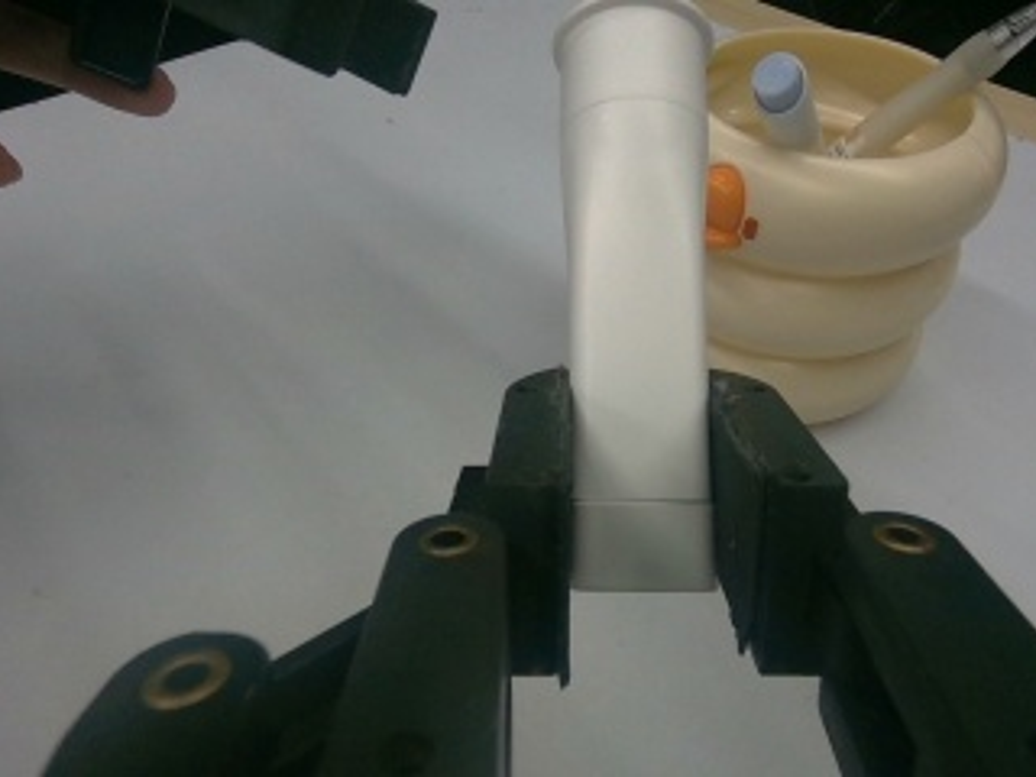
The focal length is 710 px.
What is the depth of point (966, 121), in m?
0.193
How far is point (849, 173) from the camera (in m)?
0.168
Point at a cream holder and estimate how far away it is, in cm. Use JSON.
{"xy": [836, 234], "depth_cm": 17.3}
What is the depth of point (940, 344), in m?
0.265
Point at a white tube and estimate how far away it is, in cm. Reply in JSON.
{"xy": [629, 40], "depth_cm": 9.3}
